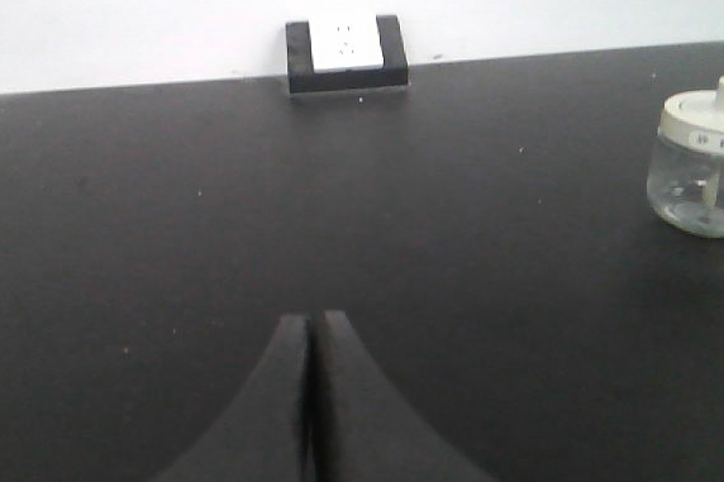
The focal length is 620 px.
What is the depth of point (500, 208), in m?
0.478
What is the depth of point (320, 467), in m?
0.106
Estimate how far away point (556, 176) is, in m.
0.519
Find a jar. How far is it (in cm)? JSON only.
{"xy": [689, 170], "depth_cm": 40.4}
